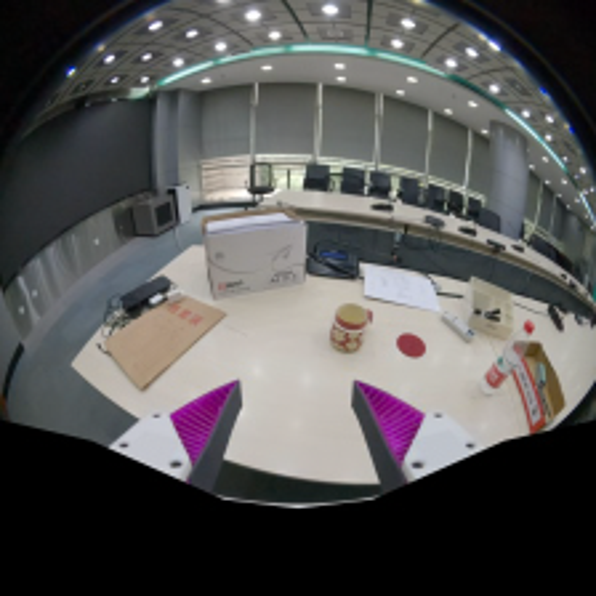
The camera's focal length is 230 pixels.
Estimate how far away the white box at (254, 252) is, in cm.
70.9
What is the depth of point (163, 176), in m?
3.39
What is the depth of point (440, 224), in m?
1.68
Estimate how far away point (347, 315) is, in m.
0.54
